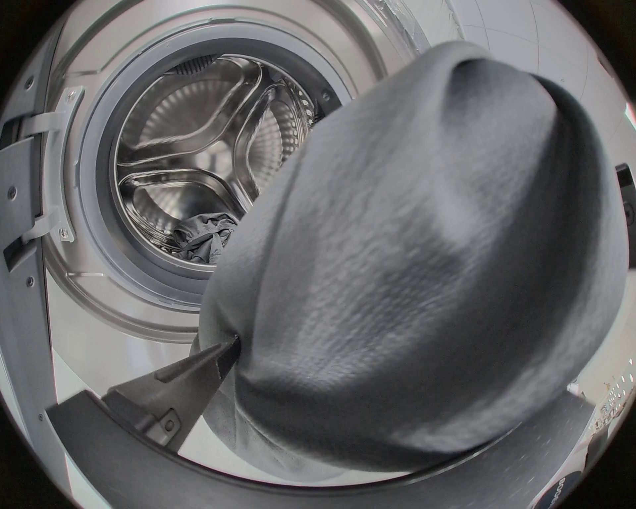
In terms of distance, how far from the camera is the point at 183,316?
179 millimetres

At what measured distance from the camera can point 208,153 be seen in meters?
0.310

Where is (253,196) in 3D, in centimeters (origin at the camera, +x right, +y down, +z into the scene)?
(-17.9, -16.1, 44.6)

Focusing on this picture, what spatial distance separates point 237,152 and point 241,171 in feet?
0.163

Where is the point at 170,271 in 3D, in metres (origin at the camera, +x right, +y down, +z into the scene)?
(-0.196, 0.023, 0.184)

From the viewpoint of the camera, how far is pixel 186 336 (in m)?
0.193

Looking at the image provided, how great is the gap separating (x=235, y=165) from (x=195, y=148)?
0.102 m

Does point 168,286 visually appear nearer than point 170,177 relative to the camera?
Yes

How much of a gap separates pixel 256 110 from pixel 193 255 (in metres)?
0.353

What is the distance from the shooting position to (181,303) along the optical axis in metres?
0.169

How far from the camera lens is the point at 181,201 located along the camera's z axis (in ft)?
1.107

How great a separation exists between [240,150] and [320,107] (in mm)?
251

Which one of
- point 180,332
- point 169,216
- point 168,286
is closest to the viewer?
point 168,286

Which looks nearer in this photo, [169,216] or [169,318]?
[169,318]

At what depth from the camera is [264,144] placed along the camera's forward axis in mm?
384

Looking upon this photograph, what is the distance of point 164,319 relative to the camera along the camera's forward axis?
16.3cm

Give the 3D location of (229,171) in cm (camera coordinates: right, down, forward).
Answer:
(-21.4, -20.1, 36.5)

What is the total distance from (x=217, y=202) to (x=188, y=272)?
0.834 ft

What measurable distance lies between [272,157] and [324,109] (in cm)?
28.6

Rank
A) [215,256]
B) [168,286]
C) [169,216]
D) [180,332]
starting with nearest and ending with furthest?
[168,286], [180,332], [215,256], [169,216]

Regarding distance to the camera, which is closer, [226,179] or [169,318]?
[169,318]

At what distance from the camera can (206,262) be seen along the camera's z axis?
0.265 m

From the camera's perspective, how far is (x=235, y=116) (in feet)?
0.964
